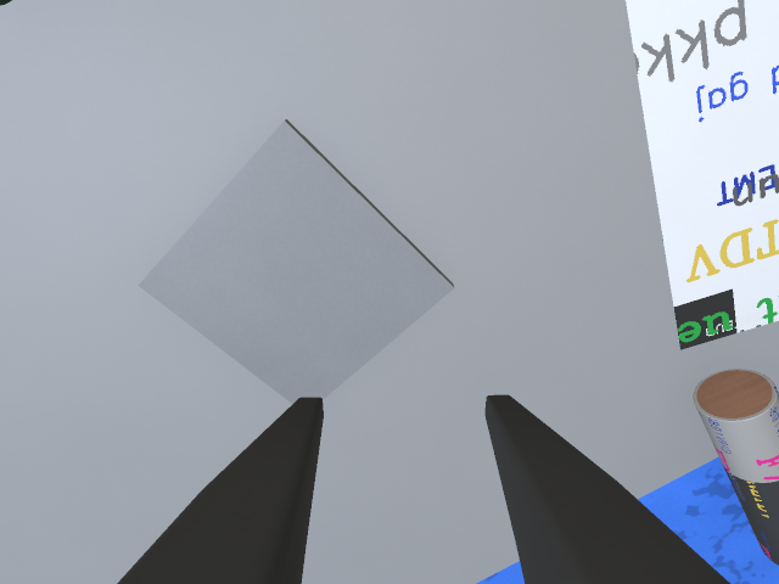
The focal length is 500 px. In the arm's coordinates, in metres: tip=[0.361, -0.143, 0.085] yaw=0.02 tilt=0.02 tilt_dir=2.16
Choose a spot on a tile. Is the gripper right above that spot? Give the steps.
Tile: at (296, 271)
Where the gripper would land: (402, 362)
Error right in the image ≈ -0.025 m
Error up in the image ≈ 0.028 m
Image right, in the arm's axes = (cos(yaw), sin(yaw)) = (cos(0.02), sin(0.02)) = (1.000, 0.020)
Image up, in the arm's axes = (-sin(yaw), cos(yaw)) = (-0.020, 1.000)
Move = error right × image right + error up × image up = -0.025 × (1.000, 0.020) + 0.028 × (-0.020, 1.000) = (-0.026, 0.028) m
New position = tip + move = (0.361, -0.143) + (-0.026, 0.028) = (0.335, -0.115) m
Distance to move = √((-0.026)² + 0.028²) = 0.038 m
Lined up (within 0.02 m)? 0.038 ≥ 0.02, so no
